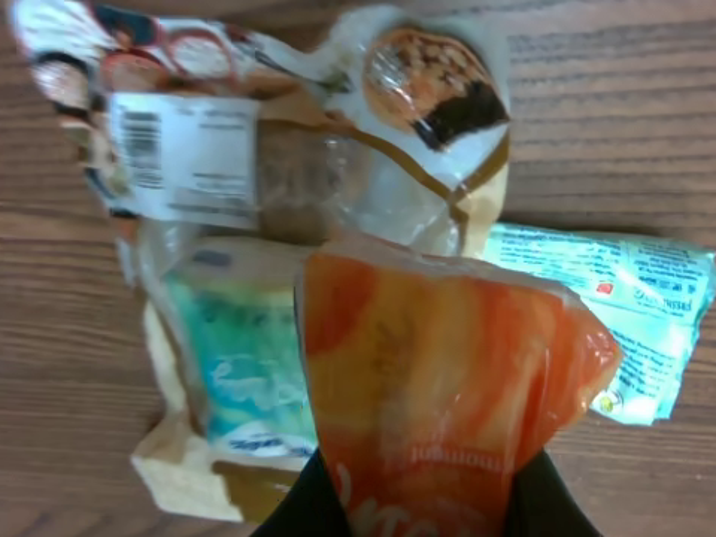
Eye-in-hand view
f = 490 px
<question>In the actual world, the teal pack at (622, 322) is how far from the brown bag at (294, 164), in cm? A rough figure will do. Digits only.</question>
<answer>12</answer>
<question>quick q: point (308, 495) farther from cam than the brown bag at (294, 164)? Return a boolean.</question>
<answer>false</answer>
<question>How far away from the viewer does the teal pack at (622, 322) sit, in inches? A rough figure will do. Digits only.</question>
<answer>6</answer>
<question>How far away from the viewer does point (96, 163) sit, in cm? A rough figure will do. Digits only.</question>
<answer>17</answer>
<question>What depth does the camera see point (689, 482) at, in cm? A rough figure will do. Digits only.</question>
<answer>23</answer>
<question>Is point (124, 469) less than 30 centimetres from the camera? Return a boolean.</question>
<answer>true</answer>
